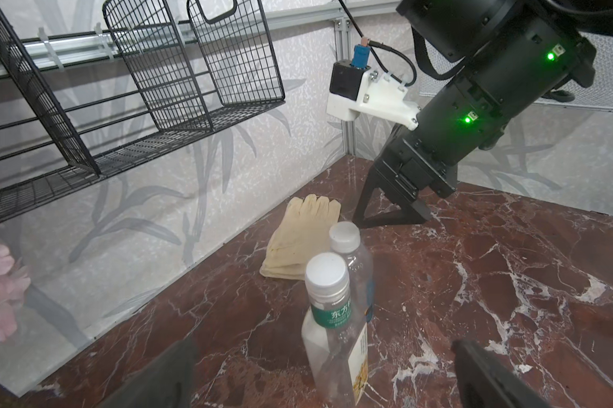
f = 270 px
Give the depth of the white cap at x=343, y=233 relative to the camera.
13.2 inches
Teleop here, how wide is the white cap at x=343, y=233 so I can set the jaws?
1.5 inches
